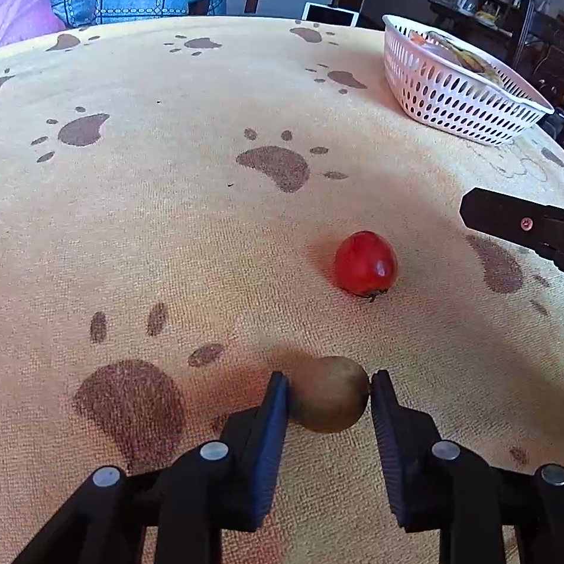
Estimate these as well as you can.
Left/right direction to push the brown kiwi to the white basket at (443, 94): right.
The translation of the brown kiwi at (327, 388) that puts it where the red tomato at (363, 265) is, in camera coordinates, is 1.5 centimeters to the right, 4.2 centimeters up and 3.8 centimeters forward.
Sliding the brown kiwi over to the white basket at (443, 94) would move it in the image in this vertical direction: up.
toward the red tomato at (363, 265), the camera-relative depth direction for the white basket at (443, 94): closer
